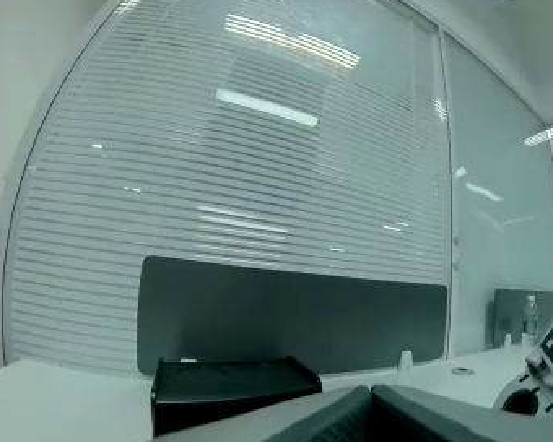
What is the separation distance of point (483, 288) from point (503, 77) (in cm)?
142.1

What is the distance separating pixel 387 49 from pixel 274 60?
0.491 metres

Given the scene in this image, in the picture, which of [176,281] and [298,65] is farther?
[298,65]

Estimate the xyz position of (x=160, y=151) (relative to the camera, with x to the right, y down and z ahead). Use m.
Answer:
(-0.271, -0.159, 0.589)

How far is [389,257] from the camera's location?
2.072ft

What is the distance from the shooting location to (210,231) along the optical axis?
0.573m

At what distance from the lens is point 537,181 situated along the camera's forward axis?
91.8 centimetres

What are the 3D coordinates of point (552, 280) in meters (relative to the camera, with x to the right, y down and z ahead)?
(1.554, 0.296, 0.791)

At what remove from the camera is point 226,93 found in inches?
25.72

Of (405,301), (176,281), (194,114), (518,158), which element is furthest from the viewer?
(518,158)

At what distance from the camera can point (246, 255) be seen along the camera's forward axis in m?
0.575

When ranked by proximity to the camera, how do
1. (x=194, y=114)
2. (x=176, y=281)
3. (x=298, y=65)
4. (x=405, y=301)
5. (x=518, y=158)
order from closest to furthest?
(x=176, y=281), (x=405, y=301), (x=194, y=114), (x=298, y=65), (x=518, y=158)

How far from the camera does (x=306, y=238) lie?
606mm

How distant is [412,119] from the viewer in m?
0.768

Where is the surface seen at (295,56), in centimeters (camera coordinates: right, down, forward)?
(2.5, -51.2, 72.6)

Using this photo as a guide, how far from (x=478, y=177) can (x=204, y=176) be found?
99.1 cm

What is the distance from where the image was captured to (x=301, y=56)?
28.78 inches

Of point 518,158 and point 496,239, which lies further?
point 518,158

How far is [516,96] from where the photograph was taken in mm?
1055

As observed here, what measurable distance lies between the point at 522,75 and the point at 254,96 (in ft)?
6.737

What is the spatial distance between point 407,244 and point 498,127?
96.3 centimetres

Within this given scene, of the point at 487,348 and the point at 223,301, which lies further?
the point at 487,348

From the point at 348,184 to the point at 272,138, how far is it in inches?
9.17
